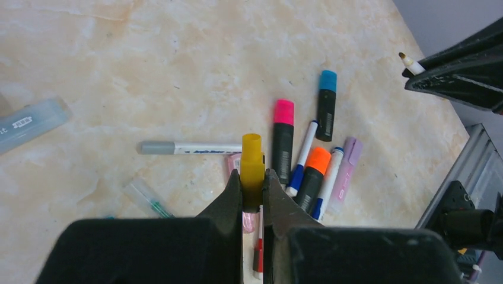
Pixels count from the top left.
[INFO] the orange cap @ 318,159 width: 2.6 cm
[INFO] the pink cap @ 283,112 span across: 2.5 cm
